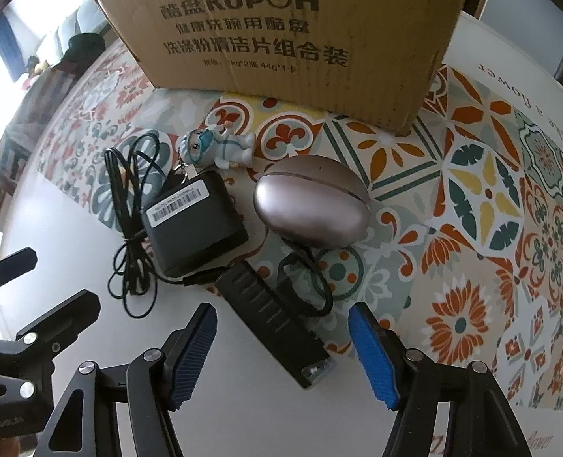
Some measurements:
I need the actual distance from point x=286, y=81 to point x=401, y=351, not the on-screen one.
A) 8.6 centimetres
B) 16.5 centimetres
B)
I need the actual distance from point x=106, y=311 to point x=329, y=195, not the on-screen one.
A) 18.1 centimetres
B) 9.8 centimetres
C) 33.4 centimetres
A)
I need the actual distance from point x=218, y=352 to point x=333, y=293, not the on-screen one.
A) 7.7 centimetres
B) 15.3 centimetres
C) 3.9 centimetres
A)
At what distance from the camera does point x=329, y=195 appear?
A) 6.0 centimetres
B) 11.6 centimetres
B)
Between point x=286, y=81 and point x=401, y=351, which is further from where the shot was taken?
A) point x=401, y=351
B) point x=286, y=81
B)
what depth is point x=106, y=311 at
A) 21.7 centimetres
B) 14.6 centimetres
B)
